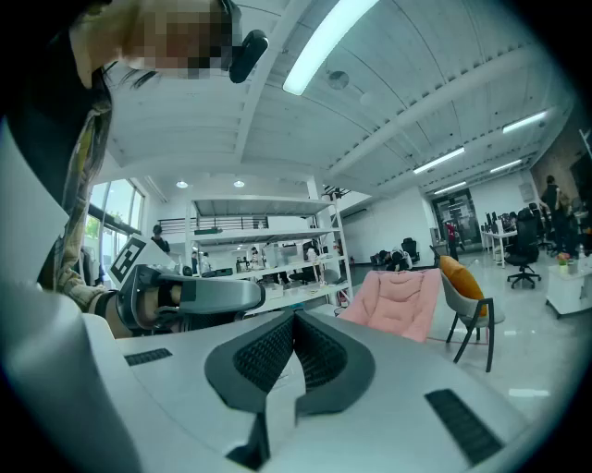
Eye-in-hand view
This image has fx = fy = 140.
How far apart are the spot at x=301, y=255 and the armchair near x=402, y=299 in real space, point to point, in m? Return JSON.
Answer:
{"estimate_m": 1.21}
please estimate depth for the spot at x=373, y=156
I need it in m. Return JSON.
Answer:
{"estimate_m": 2.52}
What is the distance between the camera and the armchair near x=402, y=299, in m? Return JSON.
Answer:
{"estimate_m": 0.87}
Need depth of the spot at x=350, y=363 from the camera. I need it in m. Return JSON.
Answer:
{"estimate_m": 0.05}
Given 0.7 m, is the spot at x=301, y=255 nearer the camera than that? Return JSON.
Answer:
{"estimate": false}
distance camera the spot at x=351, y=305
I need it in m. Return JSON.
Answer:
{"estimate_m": 1.07}
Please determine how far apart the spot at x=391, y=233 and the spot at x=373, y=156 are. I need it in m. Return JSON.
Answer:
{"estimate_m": 3.18}
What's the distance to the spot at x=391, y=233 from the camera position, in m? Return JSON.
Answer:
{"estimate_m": 4.60}
